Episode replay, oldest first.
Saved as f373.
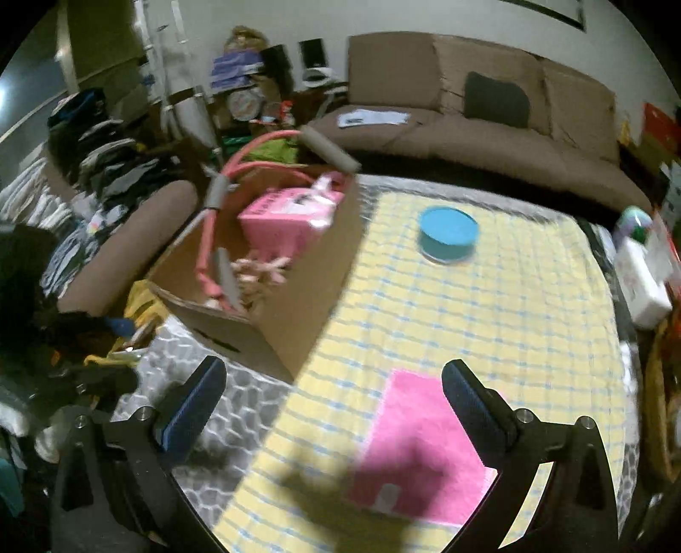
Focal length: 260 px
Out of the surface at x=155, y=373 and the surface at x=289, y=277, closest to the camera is the surface at x=289, y=277.
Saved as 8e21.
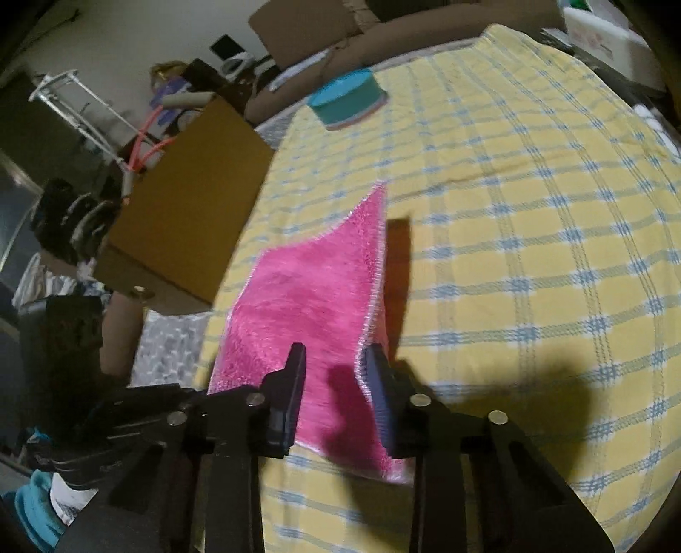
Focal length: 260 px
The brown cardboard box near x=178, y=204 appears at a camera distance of 22.9 centimetres.
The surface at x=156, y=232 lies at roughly 20.7 centimetres from the camera.
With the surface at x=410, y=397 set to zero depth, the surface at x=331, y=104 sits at 21.7 centimetres.
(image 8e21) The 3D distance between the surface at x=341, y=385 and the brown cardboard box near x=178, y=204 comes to 23.1 centimetres.
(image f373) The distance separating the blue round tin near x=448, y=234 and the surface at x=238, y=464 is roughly 45.0 centimetres.
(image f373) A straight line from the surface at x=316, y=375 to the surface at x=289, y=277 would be 14.9 centimetres long.
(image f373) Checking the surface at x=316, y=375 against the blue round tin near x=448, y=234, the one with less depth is the surface at x=316, y=375.
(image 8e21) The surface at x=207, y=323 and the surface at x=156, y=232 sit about 12.0 centimetres from each other.
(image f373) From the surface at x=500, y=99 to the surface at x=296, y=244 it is 133.1 centimetres.
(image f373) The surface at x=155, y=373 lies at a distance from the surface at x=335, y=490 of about 32.8 centimetres.
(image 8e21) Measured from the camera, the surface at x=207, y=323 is 27.7 centimetres away.
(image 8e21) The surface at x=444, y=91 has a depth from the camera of 24.1 centimetres.
